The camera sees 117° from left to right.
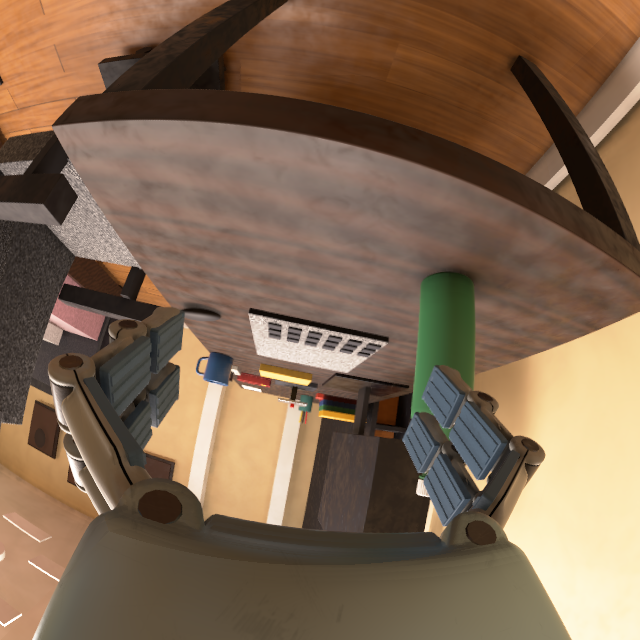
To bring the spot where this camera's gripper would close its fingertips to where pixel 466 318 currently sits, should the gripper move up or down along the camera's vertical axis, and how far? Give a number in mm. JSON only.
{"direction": "up", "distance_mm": 32}

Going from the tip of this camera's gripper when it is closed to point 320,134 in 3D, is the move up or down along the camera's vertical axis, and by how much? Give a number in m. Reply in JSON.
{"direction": "up", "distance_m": 0.163}

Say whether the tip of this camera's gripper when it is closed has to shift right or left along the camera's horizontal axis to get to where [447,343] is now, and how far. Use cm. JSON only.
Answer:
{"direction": "right", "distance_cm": 13.5}

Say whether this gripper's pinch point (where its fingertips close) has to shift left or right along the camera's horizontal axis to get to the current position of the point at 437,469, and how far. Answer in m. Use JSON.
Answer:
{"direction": "right", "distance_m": 0.059}

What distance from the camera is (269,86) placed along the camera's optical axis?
78.9cm

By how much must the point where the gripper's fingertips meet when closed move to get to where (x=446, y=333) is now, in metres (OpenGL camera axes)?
(0.136, 0.017, -0.153)

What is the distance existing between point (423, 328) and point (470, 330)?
51mm

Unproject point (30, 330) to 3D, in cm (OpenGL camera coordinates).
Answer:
(-88.4, -3.2, -66.4)

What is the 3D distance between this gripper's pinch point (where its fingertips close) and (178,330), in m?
0.063

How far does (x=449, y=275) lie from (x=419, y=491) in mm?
230

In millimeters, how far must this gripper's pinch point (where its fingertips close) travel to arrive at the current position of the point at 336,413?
1374

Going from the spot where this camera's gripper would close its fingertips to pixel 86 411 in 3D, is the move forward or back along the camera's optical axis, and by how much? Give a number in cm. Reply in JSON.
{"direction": "back", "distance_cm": 8.8}

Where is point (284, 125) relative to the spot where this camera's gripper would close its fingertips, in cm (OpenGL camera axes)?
(-1.8, 17.2, -5.0)

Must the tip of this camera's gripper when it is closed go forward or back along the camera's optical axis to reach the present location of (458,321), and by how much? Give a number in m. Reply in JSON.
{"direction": "forward", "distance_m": 0.155}

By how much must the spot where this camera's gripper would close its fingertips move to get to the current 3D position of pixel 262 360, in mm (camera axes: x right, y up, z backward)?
(-177, -100, -842)

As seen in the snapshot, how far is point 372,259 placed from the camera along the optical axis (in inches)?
13.28

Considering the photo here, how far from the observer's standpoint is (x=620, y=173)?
19.66 inches

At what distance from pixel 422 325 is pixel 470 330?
53 millimetres

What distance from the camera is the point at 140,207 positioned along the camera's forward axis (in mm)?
300

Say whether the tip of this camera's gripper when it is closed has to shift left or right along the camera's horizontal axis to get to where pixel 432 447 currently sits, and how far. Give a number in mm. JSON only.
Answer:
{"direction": "right", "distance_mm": 59}
